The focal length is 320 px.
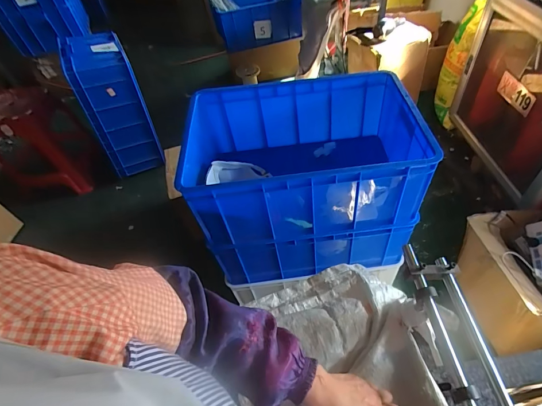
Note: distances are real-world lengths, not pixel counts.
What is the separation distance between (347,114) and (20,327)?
1.031 metres

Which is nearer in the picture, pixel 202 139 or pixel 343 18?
pixel 202 139

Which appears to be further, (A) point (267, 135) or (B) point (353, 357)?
(A) point (267, 135)

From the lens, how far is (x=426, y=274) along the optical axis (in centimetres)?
51.0

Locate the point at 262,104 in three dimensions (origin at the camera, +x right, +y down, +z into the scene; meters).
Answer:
(-0.024, -0.315, 1.033)

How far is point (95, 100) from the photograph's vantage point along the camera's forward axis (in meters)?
1.640

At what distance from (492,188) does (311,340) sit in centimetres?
141.4

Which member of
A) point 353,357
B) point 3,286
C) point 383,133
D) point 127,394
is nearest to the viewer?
point 127,394

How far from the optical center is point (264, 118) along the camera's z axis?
1.083 meters

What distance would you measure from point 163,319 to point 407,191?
0.664m

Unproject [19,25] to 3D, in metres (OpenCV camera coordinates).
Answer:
(-1.591, -1.136, 2.234)

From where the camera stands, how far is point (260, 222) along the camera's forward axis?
852mm

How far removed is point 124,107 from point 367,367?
1.655 m

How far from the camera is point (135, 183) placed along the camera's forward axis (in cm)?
197.7

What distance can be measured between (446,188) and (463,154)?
25.9 centimetres

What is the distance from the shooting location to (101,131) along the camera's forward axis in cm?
164.6

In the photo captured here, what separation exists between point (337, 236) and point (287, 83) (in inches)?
19.18

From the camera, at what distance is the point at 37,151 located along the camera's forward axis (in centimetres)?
176.3

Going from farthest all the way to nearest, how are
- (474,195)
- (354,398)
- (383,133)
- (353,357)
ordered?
(474,195), (383,133), (353,357), (354,398)

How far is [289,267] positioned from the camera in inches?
42.25

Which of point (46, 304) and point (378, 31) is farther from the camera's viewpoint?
point (378, 31)

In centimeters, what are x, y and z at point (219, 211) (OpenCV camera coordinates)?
(-12.0, 2.0, 79.0)

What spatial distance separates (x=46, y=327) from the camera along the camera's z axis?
21.8 centimetres
